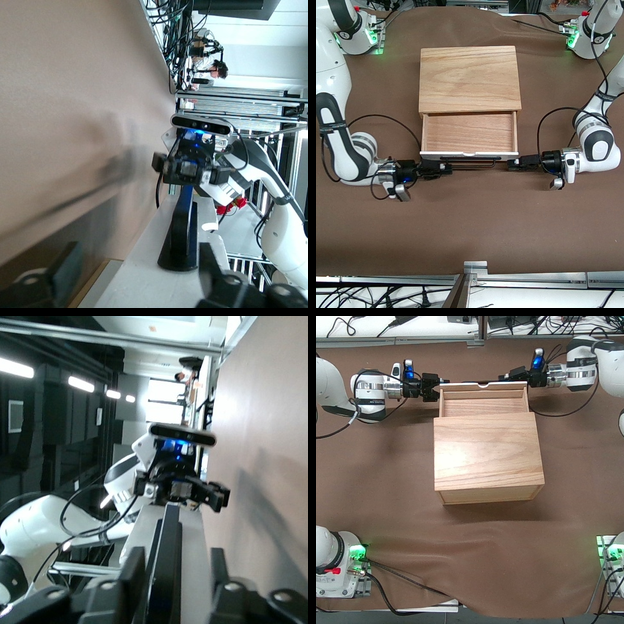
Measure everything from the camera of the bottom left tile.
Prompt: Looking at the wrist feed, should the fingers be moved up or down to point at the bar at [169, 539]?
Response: Move the hand up.

